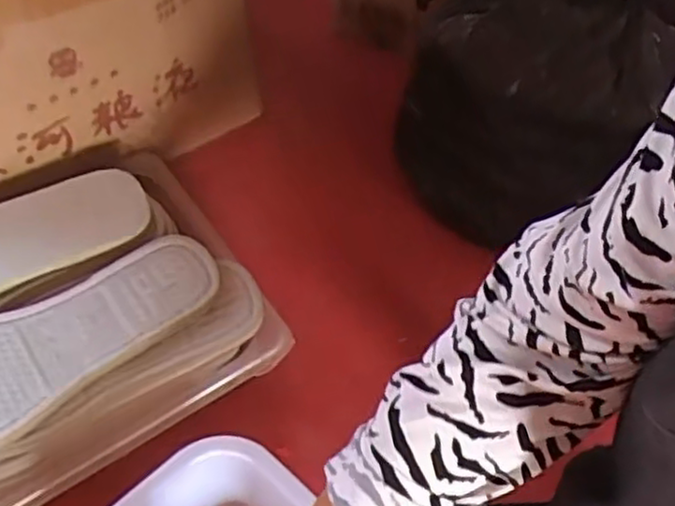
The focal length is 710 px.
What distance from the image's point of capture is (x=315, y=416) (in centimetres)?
59.7

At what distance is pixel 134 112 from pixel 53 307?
19.7cm

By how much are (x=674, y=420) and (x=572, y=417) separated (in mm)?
104

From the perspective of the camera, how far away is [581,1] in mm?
646

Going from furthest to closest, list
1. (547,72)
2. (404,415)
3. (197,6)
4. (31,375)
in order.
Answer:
1. (197,6)
2. (547,72)
3. (31,375)
4. (404,415)

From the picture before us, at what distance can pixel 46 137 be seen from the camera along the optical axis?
23.84 inches

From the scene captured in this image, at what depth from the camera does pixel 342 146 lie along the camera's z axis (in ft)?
3.270

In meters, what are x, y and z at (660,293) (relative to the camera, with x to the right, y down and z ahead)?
(0.116, 0.014, 0.249)

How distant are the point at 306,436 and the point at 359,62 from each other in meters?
0.538

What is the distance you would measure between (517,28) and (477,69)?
5.8cm

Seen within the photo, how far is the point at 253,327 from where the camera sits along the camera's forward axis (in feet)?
1.774

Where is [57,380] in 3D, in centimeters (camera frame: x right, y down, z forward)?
(-19.4, 8.8, 50.3)

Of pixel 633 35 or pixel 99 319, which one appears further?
pixel 633 35

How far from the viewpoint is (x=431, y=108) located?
0.600 m

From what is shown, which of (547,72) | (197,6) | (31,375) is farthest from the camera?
(197,6)

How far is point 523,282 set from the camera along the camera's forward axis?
1.080 feet

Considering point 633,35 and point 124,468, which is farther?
point 633,35

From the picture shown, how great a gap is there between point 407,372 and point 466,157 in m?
0.290

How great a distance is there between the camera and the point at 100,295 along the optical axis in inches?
21.30

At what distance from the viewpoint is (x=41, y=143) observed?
608 mm

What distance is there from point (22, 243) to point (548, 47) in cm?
47.4

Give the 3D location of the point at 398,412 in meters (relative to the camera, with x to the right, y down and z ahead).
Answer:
(0.031, 0.079, 0.353)

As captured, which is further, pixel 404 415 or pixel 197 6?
pixel 197 6
